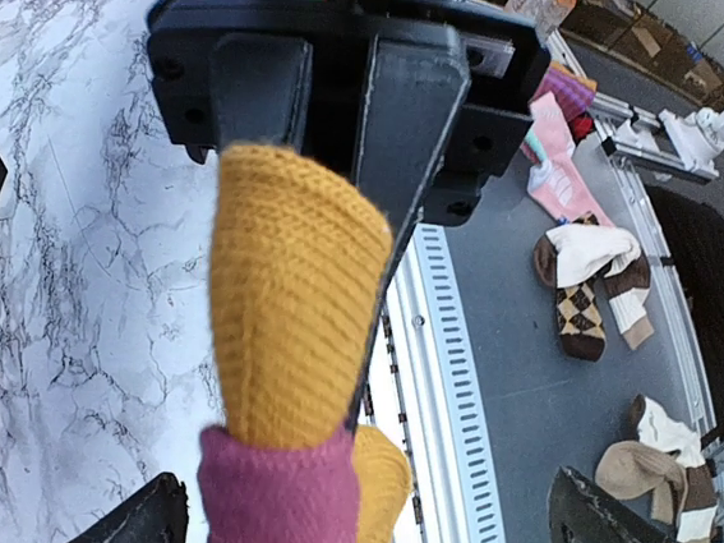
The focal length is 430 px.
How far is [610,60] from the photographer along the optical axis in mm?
2773

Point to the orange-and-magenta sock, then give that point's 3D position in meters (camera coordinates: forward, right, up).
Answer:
(291,305), at (0.051, -0.008, -0.004)

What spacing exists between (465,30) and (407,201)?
51 mm

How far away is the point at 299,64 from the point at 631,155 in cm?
76.7

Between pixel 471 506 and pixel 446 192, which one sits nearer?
pixel 446 192

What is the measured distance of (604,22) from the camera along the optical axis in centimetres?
265.5

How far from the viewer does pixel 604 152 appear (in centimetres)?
63.9

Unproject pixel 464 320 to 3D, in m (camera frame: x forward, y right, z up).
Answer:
(0.417, 0.101, -0.048)

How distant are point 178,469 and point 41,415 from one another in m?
0.122

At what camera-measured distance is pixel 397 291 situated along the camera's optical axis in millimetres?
406

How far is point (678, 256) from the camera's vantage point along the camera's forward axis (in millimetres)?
642

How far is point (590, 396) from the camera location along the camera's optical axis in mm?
430

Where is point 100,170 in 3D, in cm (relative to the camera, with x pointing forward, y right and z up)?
(35.8, -25.4, 9.8)

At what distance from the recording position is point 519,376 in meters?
0.411

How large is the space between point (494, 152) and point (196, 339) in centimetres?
29.2

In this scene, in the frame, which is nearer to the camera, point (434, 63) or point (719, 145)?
point (434, 63)

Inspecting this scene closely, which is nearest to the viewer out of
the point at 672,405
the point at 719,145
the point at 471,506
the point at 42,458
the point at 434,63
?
the point at 434,63

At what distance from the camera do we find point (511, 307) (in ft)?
1.446
